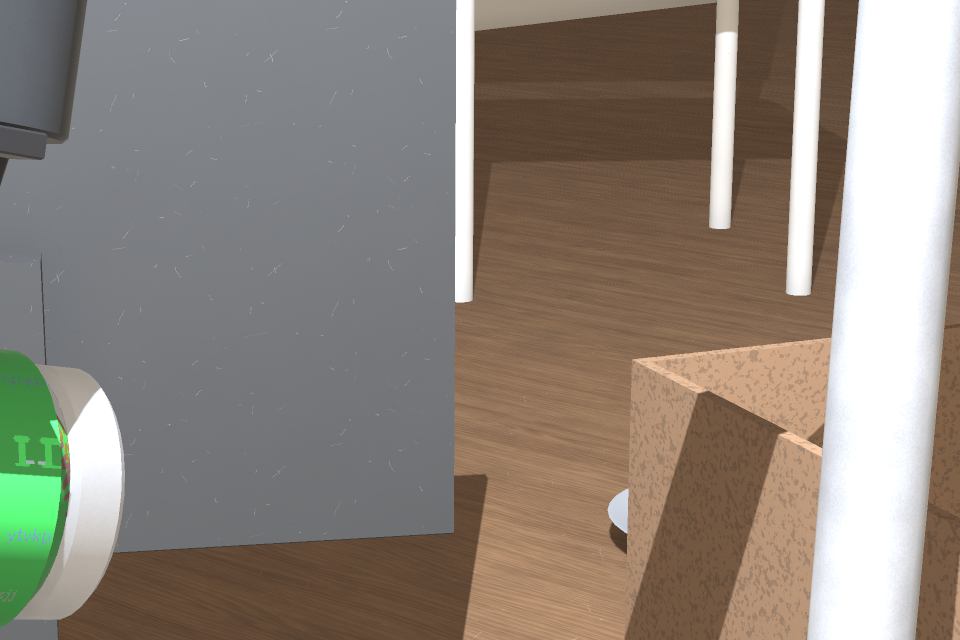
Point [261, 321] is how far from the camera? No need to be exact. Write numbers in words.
One hundred eleven centimetres.
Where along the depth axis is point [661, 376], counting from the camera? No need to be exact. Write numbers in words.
One hundred seven centimetres.
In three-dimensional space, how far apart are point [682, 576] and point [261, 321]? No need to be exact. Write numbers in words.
Twenty-seven centimetres.
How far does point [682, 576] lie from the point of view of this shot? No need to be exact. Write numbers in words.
One hundred seven centimetres.
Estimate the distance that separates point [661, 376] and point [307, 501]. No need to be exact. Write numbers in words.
Twenty-two centimetres.
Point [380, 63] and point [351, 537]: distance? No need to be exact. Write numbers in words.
Twenty-seven centimetres.
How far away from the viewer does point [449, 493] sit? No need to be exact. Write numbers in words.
One hundred fifteen centimetres.
